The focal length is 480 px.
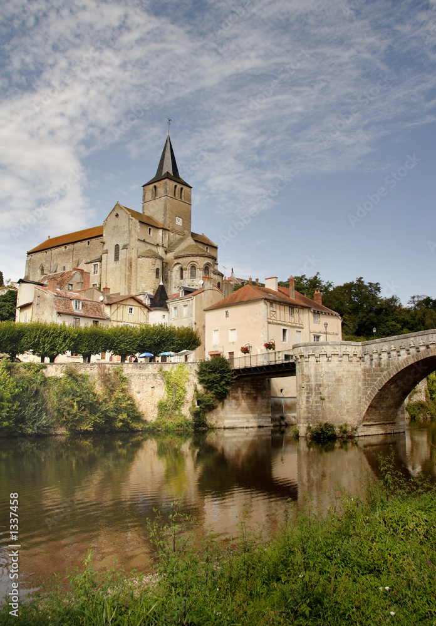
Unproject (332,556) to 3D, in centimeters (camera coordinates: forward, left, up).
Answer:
(601, -143, -303)

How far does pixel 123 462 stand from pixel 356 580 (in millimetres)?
14782

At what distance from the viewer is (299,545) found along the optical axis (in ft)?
21.0

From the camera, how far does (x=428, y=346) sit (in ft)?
64.3

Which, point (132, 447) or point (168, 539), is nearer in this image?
point (168, 539)

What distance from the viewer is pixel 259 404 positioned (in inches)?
1254

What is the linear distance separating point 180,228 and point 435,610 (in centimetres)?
6093

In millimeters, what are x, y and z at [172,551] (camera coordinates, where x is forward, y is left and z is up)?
(6781, 639, -3351)

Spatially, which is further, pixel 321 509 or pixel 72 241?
pixel 72 241

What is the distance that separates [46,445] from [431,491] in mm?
20185

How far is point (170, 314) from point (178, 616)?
3992cm

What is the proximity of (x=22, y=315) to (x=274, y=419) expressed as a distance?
77.9ft

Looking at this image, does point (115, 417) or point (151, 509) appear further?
point (115, 417)

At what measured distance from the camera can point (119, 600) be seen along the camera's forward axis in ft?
17.1

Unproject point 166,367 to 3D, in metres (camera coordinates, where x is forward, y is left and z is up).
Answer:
(31.09, 3.29, -3.49)

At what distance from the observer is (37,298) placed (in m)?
40.2

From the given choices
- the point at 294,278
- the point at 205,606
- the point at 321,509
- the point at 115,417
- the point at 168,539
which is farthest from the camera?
the point at 294,278

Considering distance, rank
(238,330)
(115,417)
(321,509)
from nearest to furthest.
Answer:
(321,509) < (115,417) < (238,330)

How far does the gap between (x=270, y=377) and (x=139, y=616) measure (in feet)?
87.0

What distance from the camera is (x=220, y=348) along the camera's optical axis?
3525 centimetres

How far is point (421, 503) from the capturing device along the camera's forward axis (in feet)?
26.2

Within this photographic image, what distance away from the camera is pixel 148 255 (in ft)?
183

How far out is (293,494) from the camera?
1255cm
